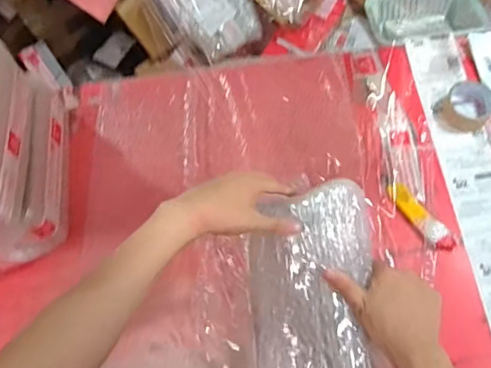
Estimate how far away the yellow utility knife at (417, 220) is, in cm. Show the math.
Opposite edges: (387, 185), (451, 250)
Physical size across the view ≈ 15.5 cm
Size in the image = √((451 - 387)² + (250 - 185)²) = 91 px
Focal length ≈ 500 px
Depth = focal length × physical size / size in the image = 500 × 15.5 / 91 = 85.2 cm
